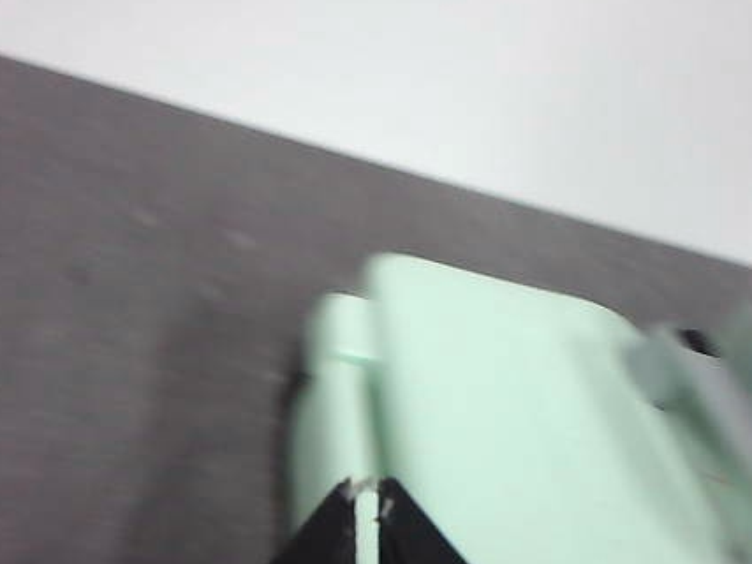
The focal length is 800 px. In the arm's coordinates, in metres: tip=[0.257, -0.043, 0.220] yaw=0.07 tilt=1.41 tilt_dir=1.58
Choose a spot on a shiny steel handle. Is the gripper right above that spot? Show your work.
Shiny steel handle: at (735, 455)
Where the gripper would land: below the picture
Offset right in the picture ≈ 0.183 m
Offset up in the picture ≈ 0.163 m
Picture right, in the arm's axes = (cos(yaw), sin(yaw)) = (cos(0.07), sin(0.07)) = (0.998, 0.070)
Picture up, in the arm's axes = (-sin(yaw), cos(yaw)) = (-0.070, 0.998)
Move = offset right × picture right + offset up × picture up = 0.183 × (0.998, 0.070) + 0.163 × (-0.070, 0.998) = (0.171, 0.175) m
Target = tip + move = (0.257, -0.043) + (0.171, 0.175) = (0.428, 0.132) m
Length of the move = √(0.171² + 0.175²) = 0.245 m
Lined up (within 0.02 m)? 0.245 ≥ 0.02, so no
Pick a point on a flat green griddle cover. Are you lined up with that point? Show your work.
Flat green griddle cover: at (530, 473)
Where the gripper would land: below the picture
Offset right in the picture ≈ 0.102 m
Offset up in the picture ≈ 0.152 m
Picture right, in the arm's axes = (cos(yaw), sin(yaw)) = (cos(0.07), sin(0.07)) = (0.998, 0.070)
Picture up, in the arm's axes = (-sin(yaw), cos(yaw)) = (-0.070, 0.998)
Move = offset right × picture right + offset up × picture up = 0.102 × (0.998, 0.070) + 0.152 × (-0.070, 0.998) = (0.091, 0.159) m
Target = tip + move = (0.257, -0.043) + (0.091, 0.159) = (0.348, 0.116) m
Length of the move = √(0.091² + 0.159²) = 0.183 m
Lined up (within 0.02 m)? 0.183 ≥ 0.02, so no
